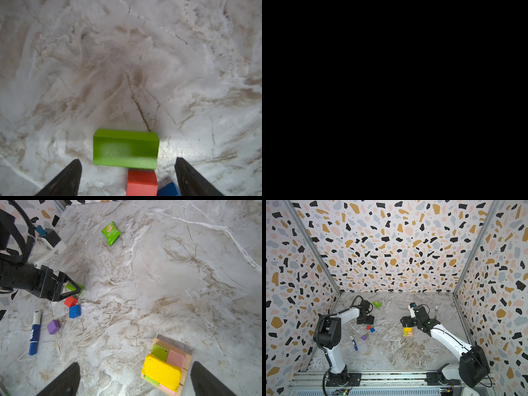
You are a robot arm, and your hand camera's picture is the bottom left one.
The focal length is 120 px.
Q: Is my hand nearer to the yellow arch at [161, 373] or to the blue cube at [75, 311]?
A: The yellow arch
Q: Is my hand nearer to the marker pen at [34, 332] or to the red cube at [70, 301]?
A: The red cube
Q: Which vertical way does the arm shift, in its camera's picture, to aim straight at the green snack packet at [110, 233]?
A: Up
Q: Is the purple cube at [53, 326] located at the right of the gripper, in this picture? Answer yes or no.
A: No
Q: How much more must the gripper move forward for its fingers to be level with the purple cube at [53, 326] in mm?
A: 218 mm
Q: Is the green snack packet at [110, 233] left or right of the gripper, and by how much in mm?
A: 77 mm to the left
